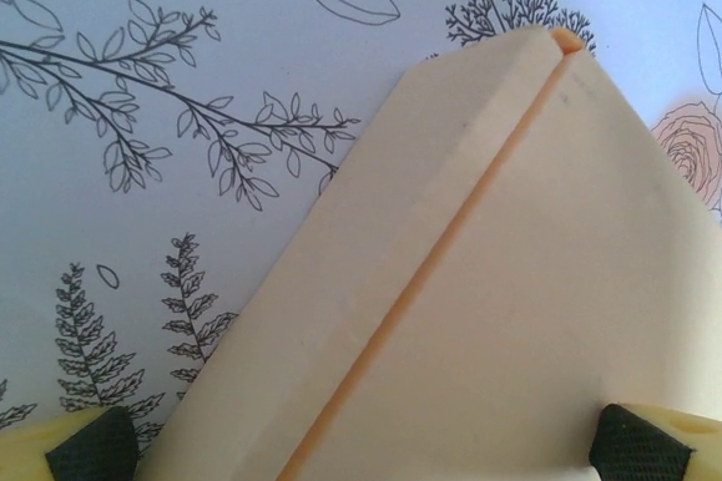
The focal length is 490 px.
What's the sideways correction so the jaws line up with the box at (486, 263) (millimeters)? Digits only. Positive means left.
-19

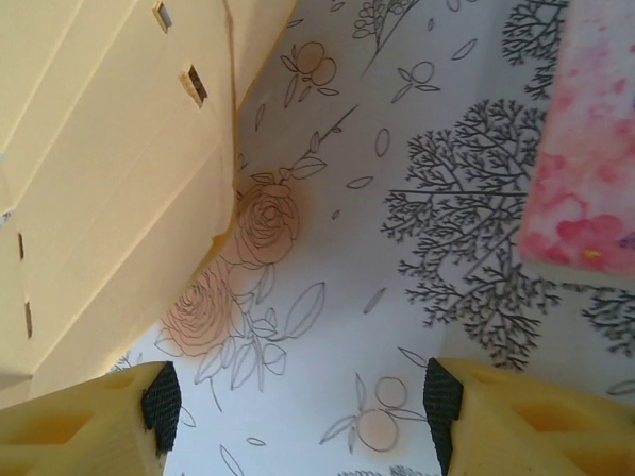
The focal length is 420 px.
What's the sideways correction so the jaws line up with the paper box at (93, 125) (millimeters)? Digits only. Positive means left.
95

